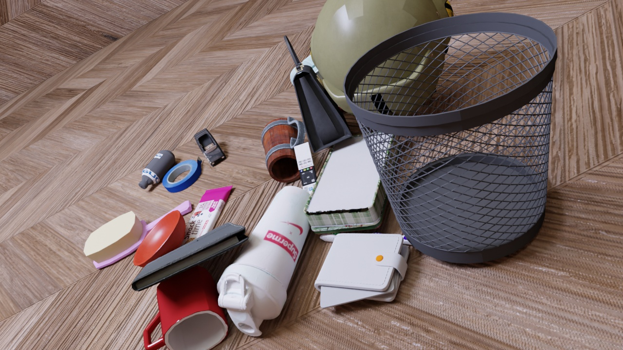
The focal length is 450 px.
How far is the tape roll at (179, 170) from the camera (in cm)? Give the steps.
Edges: (164, 186), (201, 160)
Physical size across the view ≈ 10.4 cm
Apparent size = sqrt((201 - 164)^2 + (186 - 160)^2) = 45 px
Distance from the camera = focal length * physical size / apparent size = 450 * 10.4 / 45 = 104.0 cm
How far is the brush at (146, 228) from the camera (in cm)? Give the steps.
Edges: (95, 267), (189, 200)
Physical size across the view ≈ 23.5 cm
Apparent size = sqrt((189 - 95)^2 + (267 - 200)^2) = 115 px
Distance from the camera = focal length * physical size / apparent size = 450 * 23.5 / 115 = 92.0 cm
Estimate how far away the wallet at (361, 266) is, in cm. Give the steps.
Edges: (320, 270), (406, 270)
Physical size across the view ≈ 11.5 cm
Apparent size = 406 - 320 = 86 px
Distance from the camera = focal length * physical size / apparent size = 450 * 11.5 / 86 = 60.2 cm
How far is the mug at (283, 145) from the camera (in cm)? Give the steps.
Edges: (282, 118), (282, 182)
Physical size across the view ≈ 12.2 cm
Apparent size = 182 - 118 = 64 px
Distance from the camera = focal length * physical size / apparent size = 450 * 12.2 / 64 = 85.8 cm
